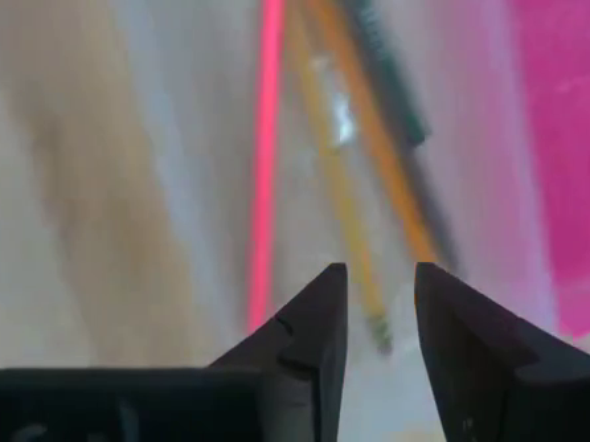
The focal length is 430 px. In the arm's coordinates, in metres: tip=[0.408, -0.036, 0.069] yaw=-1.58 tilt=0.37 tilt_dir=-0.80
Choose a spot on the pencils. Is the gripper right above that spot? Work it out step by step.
Pencils: pixel (341, 191)
Going straight down, the gripper lands at: (316, 230)
Error right in the image ≈ 0.012 m
Error up in the image ≈ 0.016 m
Image right, in the arm's axes = (cos(yaw), sin(yaw)) = (cos(-1.58), sin(-1.58)) = (-0.009, -1.000)
Image up, in the arm's axes = (-sin(yaw), cos(yaw)) = (1.000, -0.009)
Move = error right × image right + error up × image up = 0.012 × (-0.009, -1.000) + 0.016 × (1.000, -0.009) = (0.016, -0.012) m
Goal = tip + move = (0.408, -0.036) + (0.016, -0.012) = (0.424, -0.048) m
Distance to move = √(0.016² + (-0.012)²) = 0.02000 m
Lined up (within 0.02 m)? 0.02000 ≥ 0.02, so no
